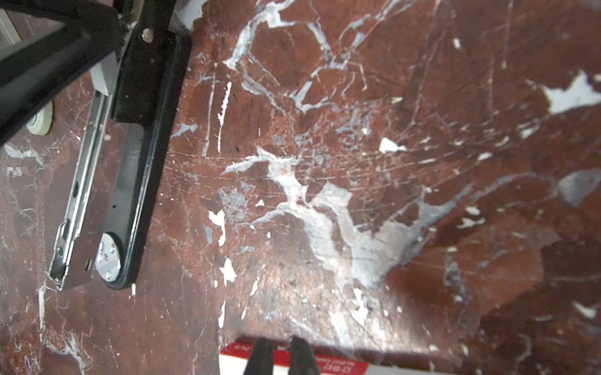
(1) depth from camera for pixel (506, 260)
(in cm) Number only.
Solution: 10.4
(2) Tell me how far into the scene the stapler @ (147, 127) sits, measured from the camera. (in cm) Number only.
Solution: 16.8
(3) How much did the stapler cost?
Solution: The photo doesn't show its price, so I can't tell.
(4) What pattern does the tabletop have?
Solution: Marbled, with white and grey veins
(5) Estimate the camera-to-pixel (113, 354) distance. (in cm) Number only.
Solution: 21.7
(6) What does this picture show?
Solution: An open black stapler lies on a reddish-brown marbled surface, with a red and white item at the bottom edge and a small pale object at the left.
